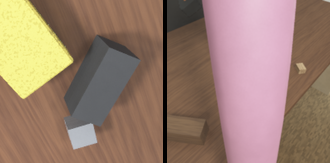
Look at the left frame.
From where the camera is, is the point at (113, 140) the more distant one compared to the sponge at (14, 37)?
Yes
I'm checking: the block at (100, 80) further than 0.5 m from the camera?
No
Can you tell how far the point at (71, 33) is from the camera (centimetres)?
Roughly 31.2 cm
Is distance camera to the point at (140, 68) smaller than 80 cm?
Yes
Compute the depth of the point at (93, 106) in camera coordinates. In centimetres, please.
Roughly 30.3 cm
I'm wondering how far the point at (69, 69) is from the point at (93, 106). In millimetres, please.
Roughly 47 mm
